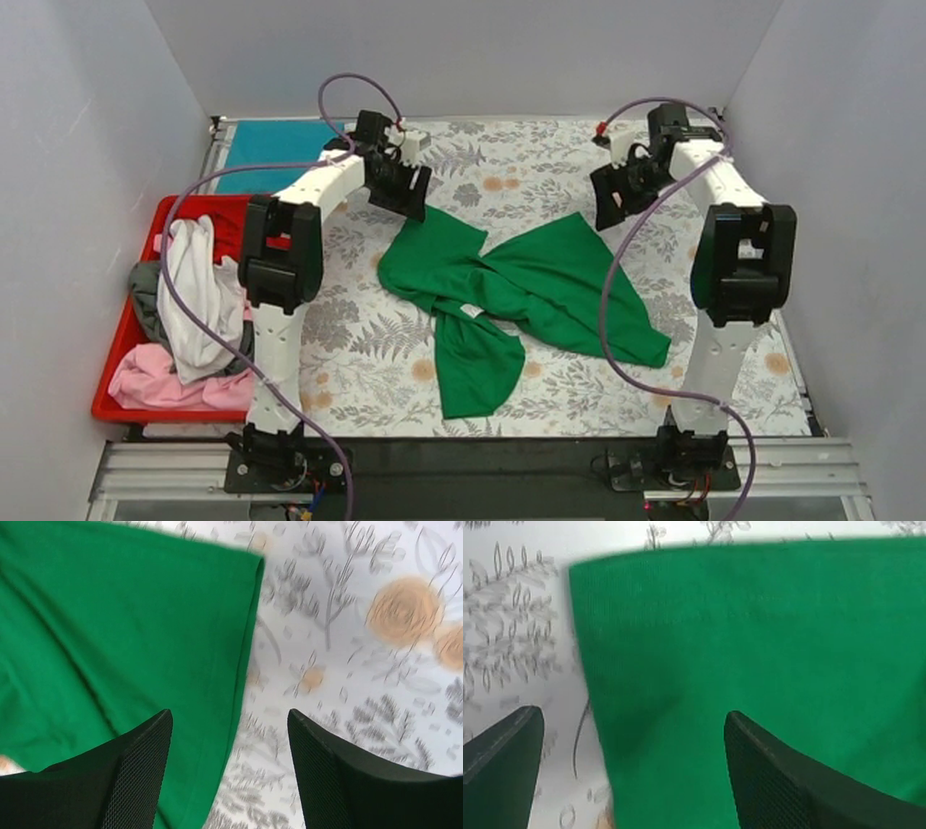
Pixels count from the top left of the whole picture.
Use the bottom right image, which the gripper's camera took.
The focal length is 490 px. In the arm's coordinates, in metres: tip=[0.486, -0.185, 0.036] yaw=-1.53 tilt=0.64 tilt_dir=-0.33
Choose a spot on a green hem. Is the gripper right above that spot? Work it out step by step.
Green hem: pixel (794, 670)
Spot straight below the gripper: (617, 699)
Error right in the picture ≈ 0.065 m
Error up in the picture ≈ 0.006 m
Picture right, in the arm's axes = (cos(yaw), sin(yaw)) = (cos(-1.53), sin(-1.53)) = (0.041, -0.999)
Picture up, in the arm's axes = (-sin(yaw), cos(yaw)) = (0.999, 0.041)
Move = error right * picture right + error up * picture up = 0.065 * (0.041, -0.999) + 0.006 * (0.999, 0.041) = (0.009, -0.065) m
New position = tip + move = (0.486, -0.185) + (0.009, -0.065) = (0.495, -0.250) m
Length of the move = sqrt(0.009^2 + (-0.065)^2) = 0.066 m
Lined up (within 0.02 m)? 0.066 >= 0.02, so no
